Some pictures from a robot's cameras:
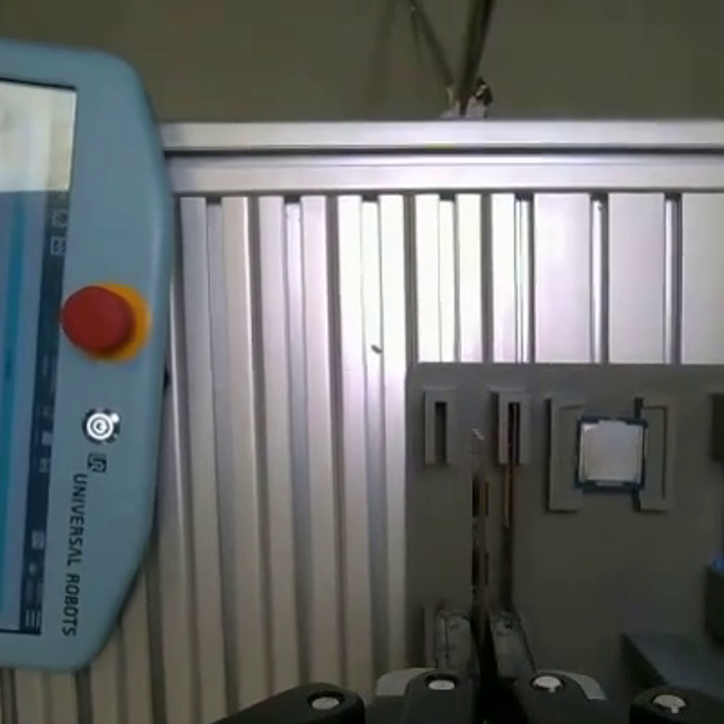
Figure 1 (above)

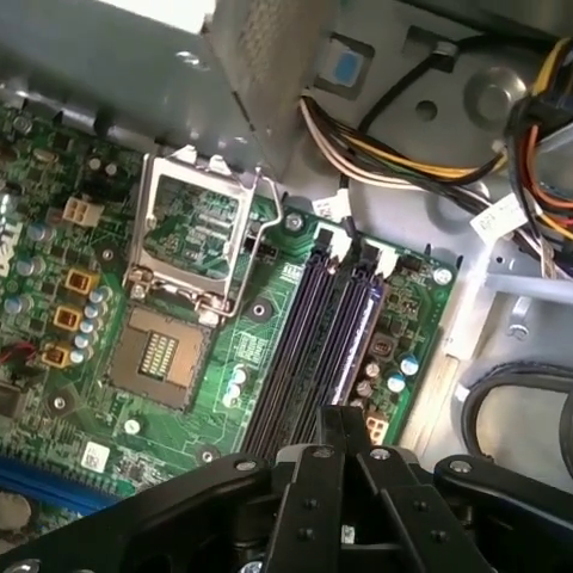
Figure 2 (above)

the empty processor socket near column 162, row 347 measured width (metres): 0.04
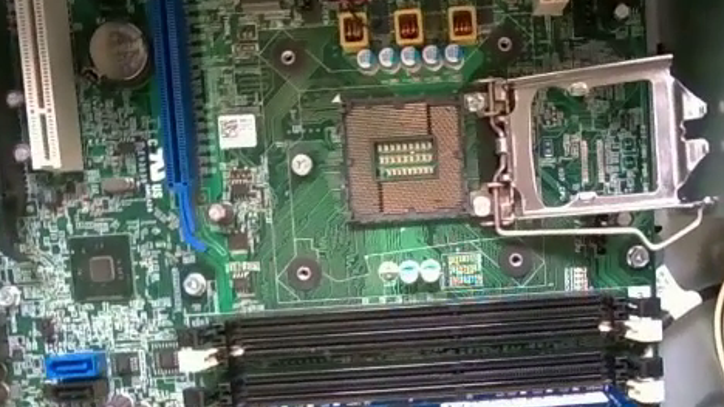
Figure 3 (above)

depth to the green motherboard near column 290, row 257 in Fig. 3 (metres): 0.22
